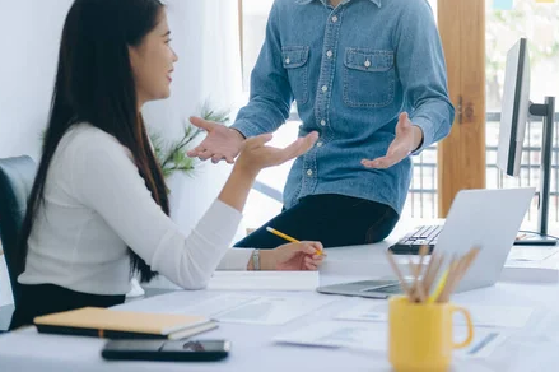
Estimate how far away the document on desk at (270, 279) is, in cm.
157.7
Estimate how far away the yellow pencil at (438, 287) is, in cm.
103.4
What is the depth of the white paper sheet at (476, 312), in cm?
130.3
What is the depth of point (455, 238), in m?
1.45
